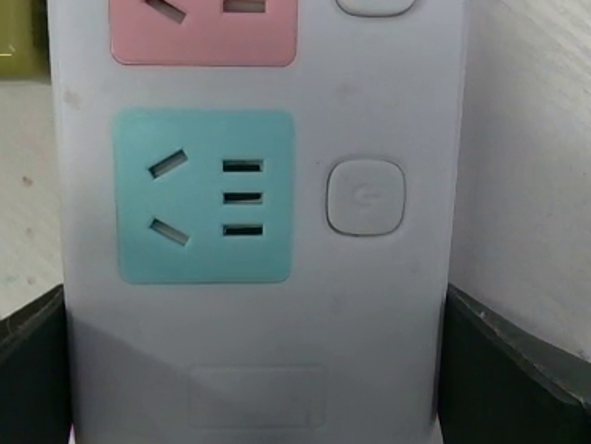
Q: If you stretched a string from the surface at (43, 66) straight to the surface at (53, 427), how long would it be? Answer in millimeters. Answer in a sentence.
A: The distance of the surface at (43, 66) from the surface at (53, 427) is about 70 millimeters.
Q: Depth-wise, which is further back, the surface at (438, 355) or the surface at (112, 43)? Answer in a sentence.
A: Of the surface at (438, 355) and the surface at (112, 43), the one sitting further away is the surface at (438, 355).
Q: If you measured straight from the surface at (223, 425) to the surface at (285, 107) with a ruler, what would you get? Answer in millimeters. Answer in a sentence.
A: A straight line from the surface at (223, 425) to the surface at (285, 107) would be 66 millimeters long.
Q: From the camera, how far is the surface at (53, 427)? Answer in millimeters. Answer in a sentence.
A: The scene depth at the surface at (53, 427) is 119 millimeters.
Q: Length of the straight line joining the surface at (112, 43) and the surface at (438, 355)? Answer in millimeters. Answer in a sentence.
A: From the surface at (112, 43) to the surface at (438, 355) it is 88 millimeters.
